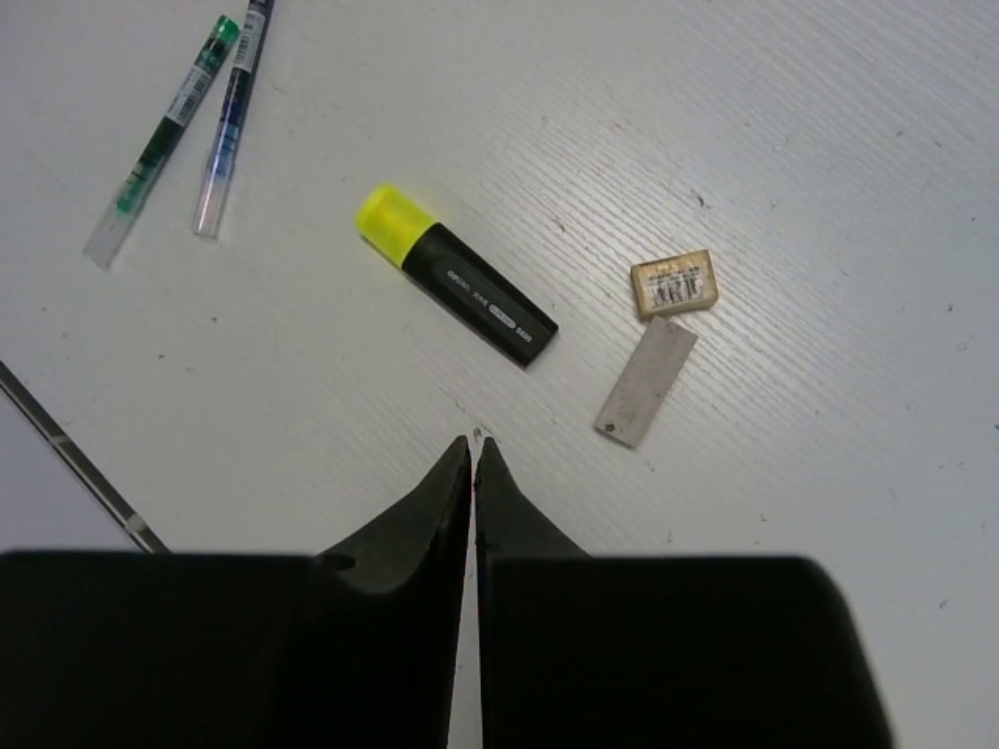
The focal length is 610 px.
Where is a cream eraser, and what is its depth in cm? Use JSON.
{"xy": [675, 284], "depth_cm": 25.4}
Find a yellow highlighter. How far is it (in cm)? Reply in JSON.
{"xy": [408, 234], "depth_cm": 27.3}
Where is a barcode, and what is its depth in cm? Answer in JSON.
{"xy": [195, 85], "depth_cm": 30.8}
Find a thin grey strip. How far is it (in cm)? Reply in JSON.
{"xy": [50, 429], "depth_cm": 32.0}
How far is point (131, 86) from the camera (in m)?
0.321
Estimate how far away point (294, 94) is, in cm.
30.4
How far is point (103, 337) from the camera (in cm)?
31.7
